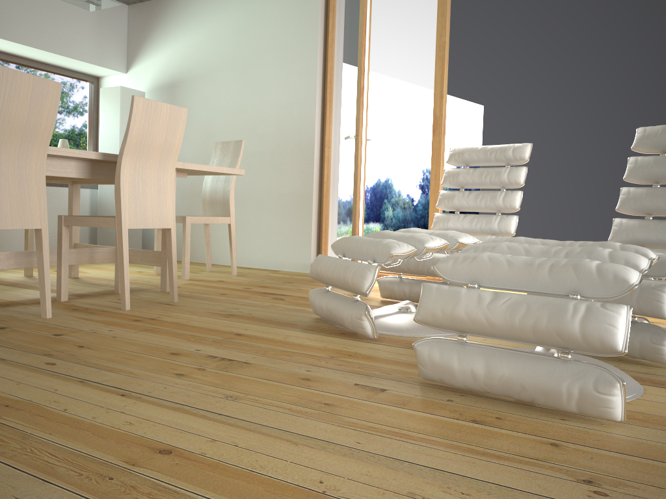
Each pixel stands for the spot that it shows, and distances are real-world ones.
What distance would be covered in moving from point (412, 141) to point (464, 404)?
83.5 ft

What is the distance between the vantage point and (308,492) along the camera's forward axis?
3.39ft

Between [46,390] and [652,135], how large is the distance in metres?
2.71

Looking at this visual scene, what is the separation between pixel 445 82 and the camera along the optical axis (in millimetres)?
4224

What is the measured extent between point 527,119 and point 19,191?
123 inches

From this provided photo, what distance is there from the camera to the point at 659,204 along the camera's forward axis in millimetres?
2581

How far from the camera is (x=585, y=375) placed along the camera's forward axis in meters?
1.42

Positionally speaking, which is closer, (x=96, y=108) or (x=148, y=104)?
(x=148, y=104)

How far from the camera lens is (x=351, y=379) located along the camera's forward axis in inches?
68.5

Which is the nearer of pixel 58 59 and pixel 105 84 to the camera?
pixel 58 59

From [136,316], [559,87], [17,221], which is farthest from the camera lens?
[559,87]

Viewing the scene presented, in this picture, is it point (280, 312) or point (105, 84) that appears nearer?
point (280, 312)

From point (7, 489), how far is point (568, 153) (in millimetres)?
3661

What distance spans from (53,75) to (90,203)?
50.2 inches

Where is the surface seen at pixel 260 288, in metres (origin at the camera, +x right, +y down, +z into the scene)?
(-0.46, 0.36, 3.68)

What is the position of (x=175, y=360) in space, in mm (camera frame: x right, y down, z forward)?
(-514, 420, 1878)

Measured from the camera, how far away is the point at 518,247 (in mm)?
1803

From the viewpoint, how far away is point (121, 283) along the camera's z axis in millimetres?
2752

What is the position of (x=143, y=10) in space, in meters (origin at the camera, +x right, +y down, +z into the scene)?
(-1.82, -2.13, 5.52)

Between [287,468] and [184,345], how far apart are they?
41.7 inches

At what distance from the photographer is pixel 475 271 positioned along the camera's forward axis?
5.56 feet

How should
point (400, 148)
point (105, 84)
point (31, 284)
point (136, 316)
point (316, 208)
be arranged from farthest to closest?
point (400, 148) > point (105, 84) > point (316, 208) > point (31, 284) > point (136, 316)

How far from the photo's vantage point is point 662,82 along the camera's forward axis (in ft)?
11.6
